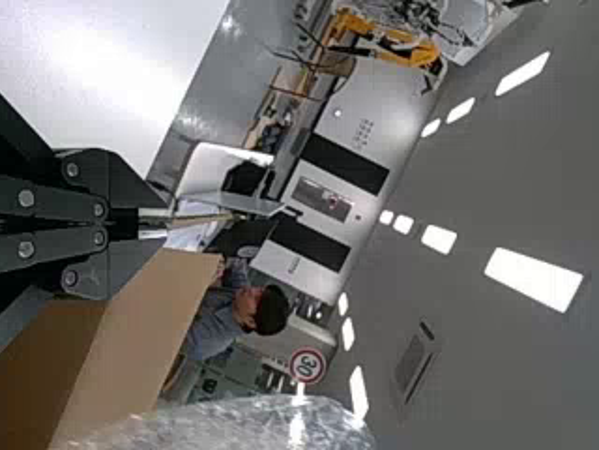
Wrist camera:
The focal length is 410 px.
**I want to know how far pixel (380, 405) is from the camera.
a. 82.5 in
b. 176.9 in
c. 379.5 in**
b.

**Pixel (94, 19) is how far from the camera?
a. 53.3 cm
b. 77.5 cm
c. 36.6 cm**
c.

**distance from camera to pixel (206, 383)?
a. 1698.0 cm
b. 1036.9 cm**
b.

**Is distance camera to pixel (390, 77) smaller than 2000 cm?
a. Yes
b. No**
a.

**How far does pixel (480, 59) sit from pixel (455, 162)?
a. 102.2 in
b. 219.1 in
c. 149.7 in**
a.

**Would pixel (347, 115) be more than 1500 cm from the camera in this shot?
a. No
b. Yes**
a.

